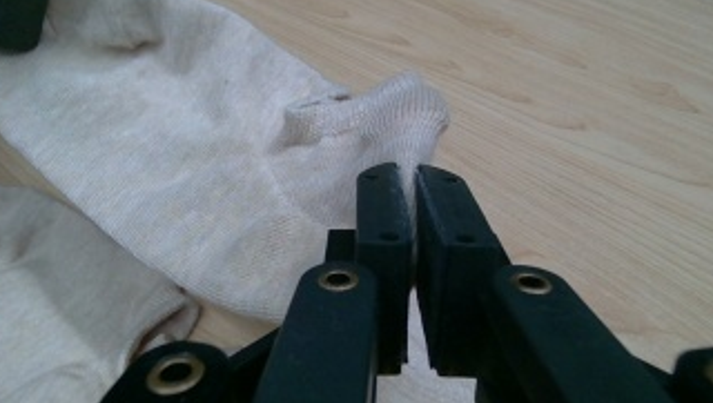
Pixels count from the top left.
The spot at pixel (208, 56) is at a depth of 6.4 inches.
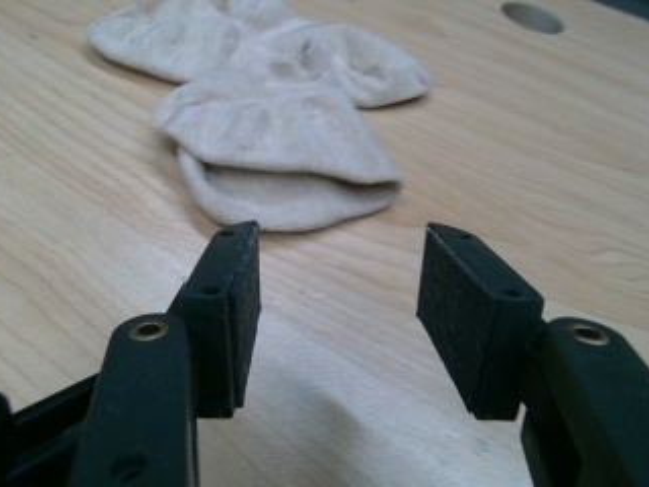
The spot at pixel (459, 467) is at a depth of 5.0 inches.
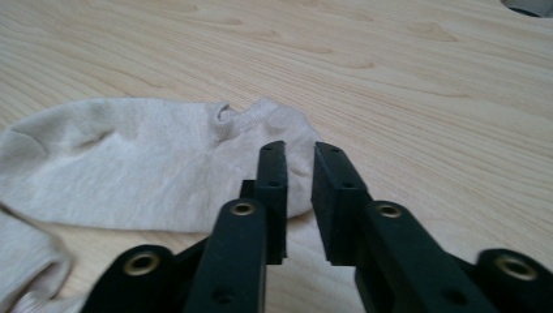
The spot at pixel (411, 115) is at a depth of 6.9 inches.
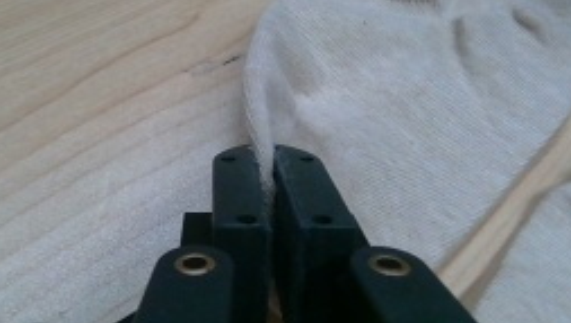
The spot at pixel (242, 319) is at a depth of 3.1 inches.
